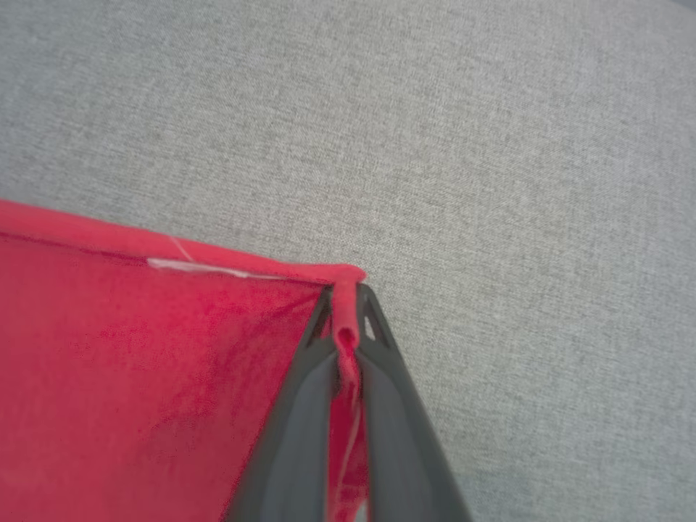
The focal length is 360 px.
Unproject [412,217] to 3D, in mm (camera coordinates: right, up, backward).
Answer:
(26, 17, -144)

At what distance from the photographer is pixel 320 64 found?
0.152 metres

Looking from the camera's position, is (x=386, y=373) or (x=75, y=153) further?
(x=75, y=153)

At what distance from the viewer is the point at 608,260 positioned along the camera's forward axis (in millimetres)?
155

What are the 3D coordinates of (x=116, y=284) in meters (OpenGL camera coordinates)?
(-0.080, -0.008, -0.118)

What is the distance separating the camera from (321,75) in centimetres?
15.1

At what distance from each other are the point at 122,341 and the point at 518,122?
18.4cm

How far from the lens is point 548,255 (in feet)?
0.493

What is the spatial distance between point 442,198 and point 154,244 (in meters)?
0.112

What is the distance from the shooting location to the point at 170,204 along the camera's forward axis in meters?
0.131

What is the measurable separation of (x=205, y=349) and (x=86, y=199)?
7.3 cm

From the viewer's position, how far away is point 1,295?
0.113 meters

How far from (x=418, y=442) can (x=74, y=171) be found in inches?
5.88

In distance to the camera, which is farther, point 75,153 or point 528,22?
point 528,22

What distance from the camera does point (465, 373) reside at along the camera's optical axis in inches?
5.36

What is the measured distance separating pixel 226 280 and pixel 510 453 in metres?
0.123

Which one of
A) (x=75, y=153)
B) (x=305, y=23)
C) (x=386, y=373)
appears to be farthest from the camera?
(x=305, y=23)

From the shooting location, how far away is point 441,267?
0.466ft

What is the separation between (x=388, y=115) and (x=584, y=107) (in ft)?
0.322

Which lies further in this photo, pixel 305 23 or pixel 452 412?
pixel 305 23

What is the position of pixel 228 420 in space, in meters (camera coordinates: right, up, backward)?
(-0.040, -0.053, -0.116)

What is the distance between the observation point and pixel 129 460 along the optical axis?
0.362 ft

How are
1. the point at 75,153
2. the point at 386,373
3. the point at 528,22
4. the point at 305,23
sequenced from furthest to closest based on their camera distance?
the point at 528,22, the point at 305,23, the point at 75,153, the point at 386,373
